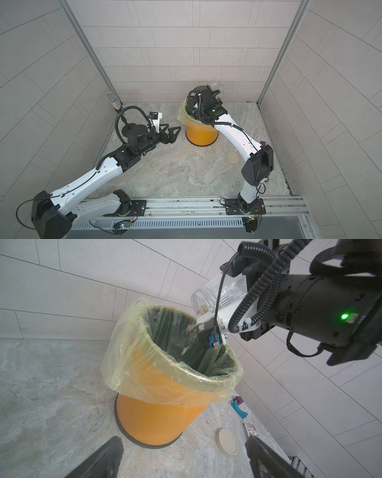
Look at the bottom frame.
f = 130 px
What lateral correction lines the TCP up with the lined bin seen at (156, 413), in inches? left: 2.2 inches
Forward distance along the tool axis, fingertips to the lined bin seen at (156, 413), in inches? 5.0 inches
